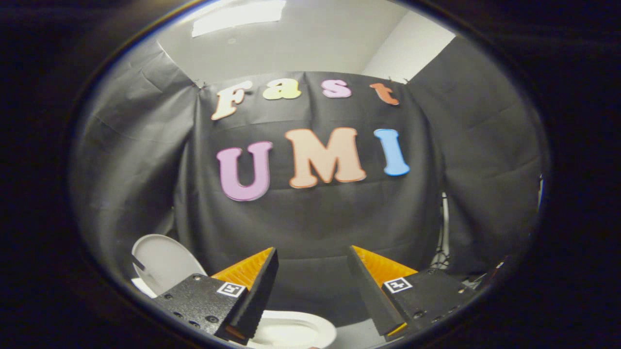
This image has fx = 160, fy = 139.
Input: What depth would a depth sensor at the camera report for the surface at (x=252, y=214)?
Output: About 61.6 centimetres
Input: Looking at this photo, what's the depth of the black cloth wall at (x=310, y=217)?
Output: About 62.5 centimetres
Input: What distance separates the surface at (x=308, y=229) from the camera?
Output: About 60.7 centimetres
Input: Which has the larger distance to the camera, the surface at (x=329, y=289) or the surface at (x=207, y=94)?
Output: The surface at (x=207, y=94)
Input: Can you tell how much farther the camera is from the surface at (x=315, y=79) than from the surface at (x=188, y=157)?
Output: About 24.9 centimetres
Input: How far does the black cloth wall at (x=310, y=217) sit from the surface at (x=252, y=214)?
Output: About 25.0 centimetres
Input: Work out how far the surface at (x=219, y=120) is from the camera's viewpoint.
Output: About 77.9 centimetres
